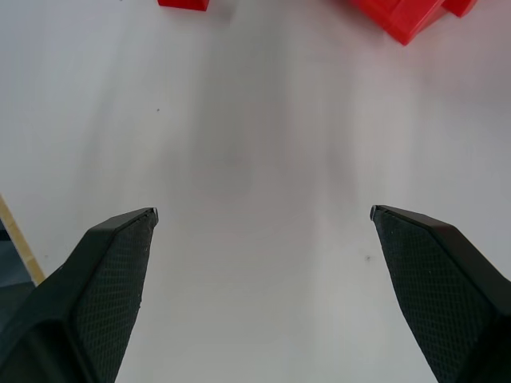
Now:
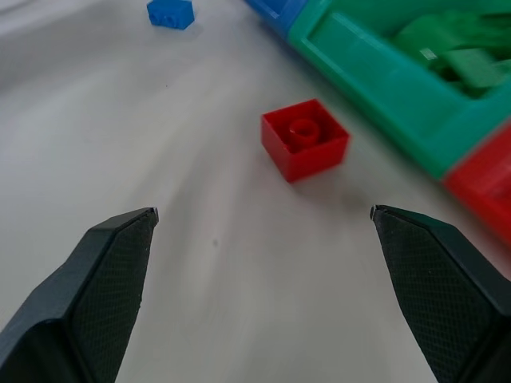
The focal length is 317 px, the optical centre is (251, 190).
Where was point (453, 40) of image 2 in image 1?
out of view
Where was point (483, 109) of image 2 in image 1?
out of view
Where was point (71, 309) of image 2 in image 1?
on the gripper
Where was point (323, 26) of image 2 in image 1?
out of view
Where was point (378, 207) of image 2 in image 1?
on the gripper
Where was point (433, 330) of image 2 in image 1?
on the gripper
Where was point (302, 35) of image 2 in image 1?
out of view
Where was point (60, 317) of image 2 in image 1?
on the gripper
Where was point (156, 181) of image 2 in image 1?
out of view
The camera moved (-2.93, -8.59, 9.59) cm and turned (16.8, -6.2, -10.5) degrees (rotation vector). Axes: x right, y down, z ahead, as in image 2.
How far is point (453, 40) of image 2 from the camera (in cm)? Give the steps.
In image 1: out of view, so can't triangulate
Depth by eye ≈ 17.6 cm
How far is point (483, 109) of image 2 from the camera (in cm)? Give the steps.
In image 1: out of view, so can't triangulate
Depth by eye ≈ 11.6 cm
